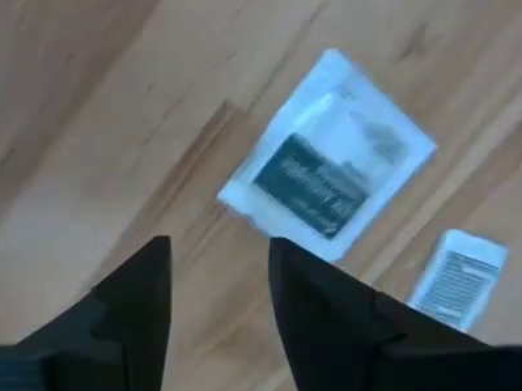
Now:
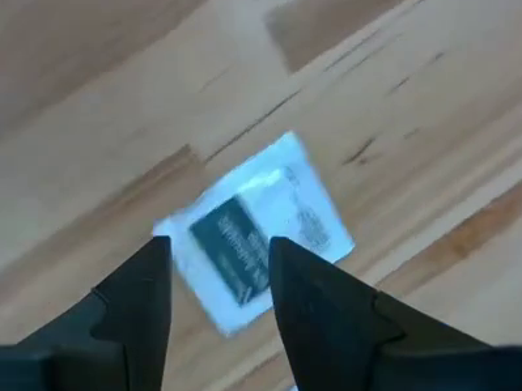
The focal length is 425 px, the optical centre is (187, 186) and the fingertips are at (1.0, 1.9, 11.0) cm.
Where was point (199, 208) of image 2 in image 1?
[259, 157]
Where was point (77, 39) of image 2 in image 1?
[86, 30]
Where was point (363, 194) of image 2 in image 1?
[430, 86]
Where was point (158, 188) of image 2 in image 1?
[212, 152]
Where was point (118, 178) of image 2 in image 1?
[170, 155]
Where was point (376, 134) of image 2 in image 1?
[425, 19]
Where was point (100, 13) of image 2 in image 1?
out of view
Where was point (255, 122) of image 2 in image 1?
[290, 49]
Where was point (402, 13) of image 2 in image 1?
out of view
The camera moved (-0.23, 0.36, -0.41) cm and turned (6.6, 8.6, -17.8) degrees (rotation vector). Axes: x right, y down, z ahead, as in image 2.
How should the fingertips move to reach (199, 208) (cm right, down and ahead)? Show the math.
Match in image 1: (259, 157)
Lens distortion: small
Without the rotation = (259, 157) rotated by (-6.6, -8.6, 17.8) degrees = (193, 219)
Parallax in y = 219 - 208 = 11 px
Pixels from centre = 219 - 186 = 33 px
Depth = (focal length * move down - pixels from centre * move ahead) / parallax = (425 * 0.36 - 33 * (-0.41)) / 11 = (153 - (-13.53)) / 11 = 166.53 / 11 = 15.1 cm
Right of the camera = (x - centre x) * depth / focal length = (199 - 187) * 15.1 / 425 = 0.4 cm
Down from the camera = (y - centre y) * depth / focal length = (208 - 186) * 15.1 / 425 = 0.8 cm
From the fingertips = (right, down, depth) - fingertips = (0.4, 0.8, 15.1) - (1.0, 1.9, 11.0) = (-0.6, -1.1, 4.1) cm
If I closed now, would that point be between the fingertips? no
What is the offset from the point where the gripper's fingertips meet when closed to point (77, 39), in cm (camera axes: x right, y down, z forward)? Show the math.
Match in image 1: (86, 30)
Lens distortion: small
Without the rotation = (86, 30) rotated by (-6.6, -8.6, 17.8) degrees = (68, 45)
Parallax in x = 68 - 77 = -9 px, too small to triangulate
Estimated depth ~ 12.6 cm
Right of the camera = (x - centre x) * depth / focal length = (77 - 187) * 12.6 / 425 = -3.3 cm
Down from the camera = (y - centre y) * depth / focal length = (39 - 186) * 12.6 / 425 = -4.4 cm
From the fingertips = (right, down, depth) - fingertips = (-3.3, -4.4, 12.6) - (1.0, 1.9, 11.0) = (-4.3, -6.3, 1.6) cm
If I closed now, would that point be between the fingertips? no
